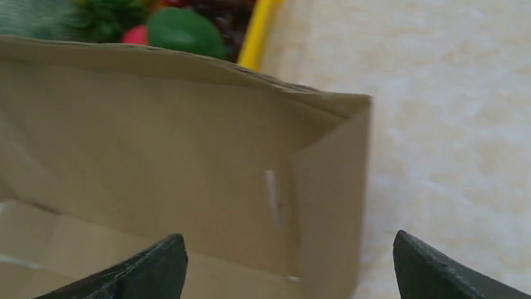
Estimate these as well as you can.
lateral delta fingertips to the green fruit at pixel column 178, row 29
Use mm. left 113 millimeters
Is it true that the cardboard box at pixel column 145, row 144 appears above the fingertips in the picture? yep
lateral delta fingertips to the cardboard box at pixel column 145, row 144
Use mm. left 106 millimeters
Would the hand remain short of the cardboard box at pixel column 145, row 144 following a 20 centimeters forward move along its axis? nope
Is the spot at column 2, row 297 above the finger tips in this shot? nope
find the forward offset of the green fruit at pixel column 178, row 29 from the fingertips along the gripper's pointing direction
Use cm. 26.9 centimeters
